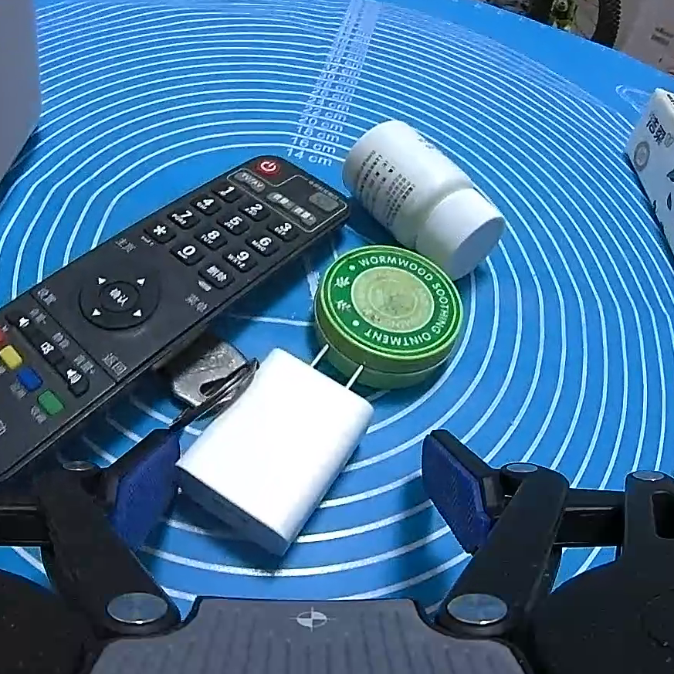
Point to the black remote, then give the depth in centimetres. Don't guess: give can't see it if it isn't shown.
(130, 307), 17.0 cm
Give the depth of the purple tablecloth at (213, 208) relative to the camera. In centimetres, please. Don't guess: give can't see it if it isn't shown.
can't see it
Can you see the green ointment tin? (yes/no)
yes
